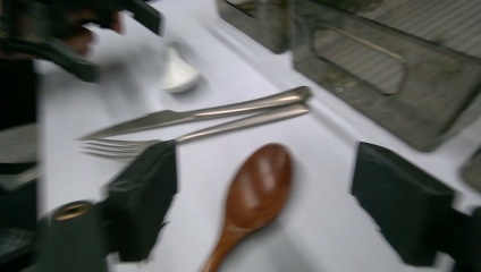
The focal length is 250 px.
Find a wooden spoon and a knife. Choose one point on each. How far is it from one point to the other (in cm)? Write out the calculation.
Wooden spoon: at (259, 189), depth ~ 16.3 cm
Knife: at (165, 118), depth ~ 24.2 cm
Gap across the image ~ 10.1 cm
Depth gap = 24.2 - 16.3 = 7.9 cm
Total distance = sqrt(gap across the image**2 + depth gap**2) = sqrt(10.1**2 + 7.9**2) = 12.8 cm
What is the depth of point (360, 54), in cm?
17.3
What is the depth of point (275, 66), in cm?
26.8
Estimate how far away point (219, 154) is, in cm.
20.5
